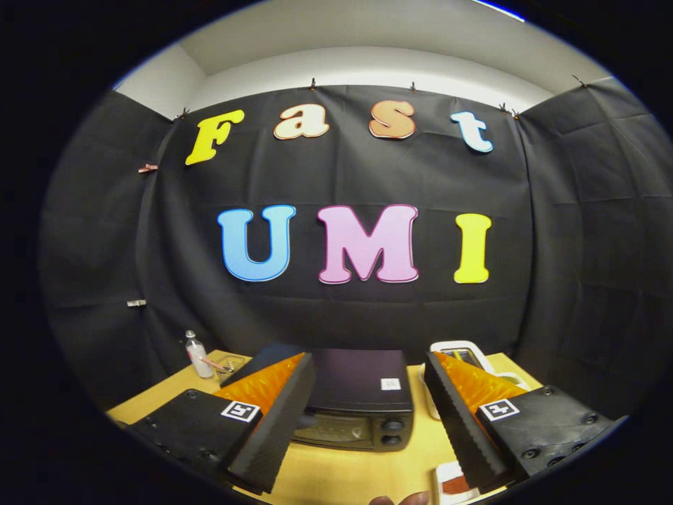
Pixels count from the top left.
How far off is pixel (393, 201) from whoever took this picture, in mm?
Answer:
811 mm.
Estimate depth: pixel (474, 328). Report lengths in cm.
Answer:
75.0 cm.
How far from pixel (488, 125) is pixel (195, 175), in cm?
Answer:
147.1 cm.
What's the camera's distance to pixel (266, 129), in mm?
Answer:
887 mm.
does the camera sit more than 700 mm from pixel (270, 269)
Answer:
Yes.
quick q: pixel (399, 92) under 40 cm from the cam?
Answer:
No.
